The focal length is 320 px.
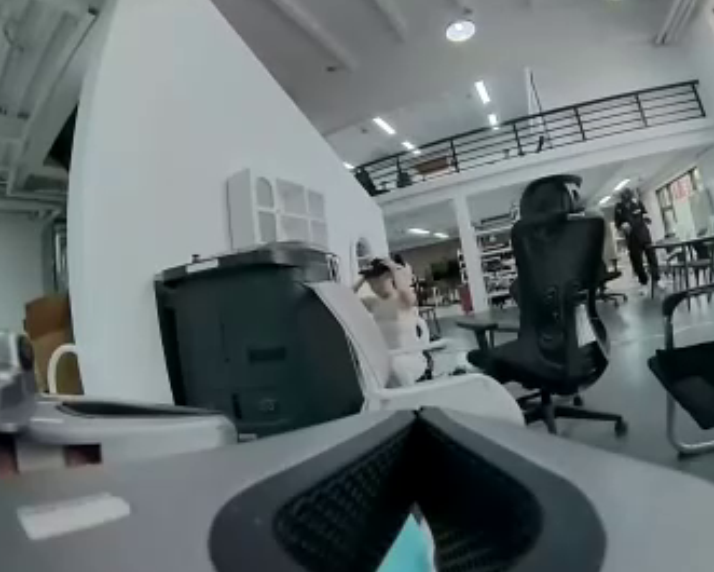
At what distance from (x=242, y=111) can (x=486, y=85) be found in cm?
483.5

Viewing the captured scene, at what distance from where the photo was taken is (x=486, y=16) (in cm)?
439.3

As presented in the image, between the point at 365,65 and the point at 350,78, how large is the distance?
1.340ft

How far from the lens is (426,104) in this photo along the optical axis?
571.3 cm

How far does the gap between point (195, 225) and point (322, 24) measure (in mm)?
5248

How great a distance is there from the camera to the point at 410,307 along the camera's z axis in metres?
2.07

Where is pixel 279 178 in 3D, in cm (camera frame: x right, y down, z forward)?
(-69.7, -92.7, 276.2)

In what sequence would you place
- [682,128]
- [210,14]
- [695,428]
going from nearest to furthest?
[695,428] → [210,14] → [682,128]

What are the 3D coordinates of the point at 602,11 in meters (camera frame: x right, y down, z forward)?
(4.038, -4.691, 3.391)

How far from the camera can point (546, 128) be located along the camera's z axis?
15.321 ft

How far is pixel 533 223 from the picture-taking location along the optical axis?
98.4 cm

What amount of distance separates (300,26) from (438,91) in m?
2.85

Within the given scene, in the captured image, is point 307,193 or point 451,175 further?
point 451,175

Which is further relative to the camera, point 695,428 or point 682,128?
point 682,128

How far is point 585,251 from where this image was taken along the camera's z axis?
1.03 meters

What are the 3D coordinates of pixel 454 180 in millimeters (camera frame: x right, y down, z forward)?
(1720, -1905, 5454)

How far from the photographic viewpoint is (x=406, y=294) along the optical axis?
6.642ft

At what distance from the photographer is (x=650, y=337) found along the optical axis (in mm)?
2010

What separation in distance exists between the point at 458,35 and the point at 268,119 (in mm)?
3516

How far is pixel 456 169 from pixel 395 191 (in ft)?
4.05

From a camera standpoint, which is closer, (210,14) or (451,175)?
(210,14)

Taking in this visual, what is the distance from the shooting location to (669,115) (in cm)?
324.1

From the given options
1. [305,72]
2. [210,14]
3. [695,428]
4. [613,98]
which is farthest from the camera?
[305,72]
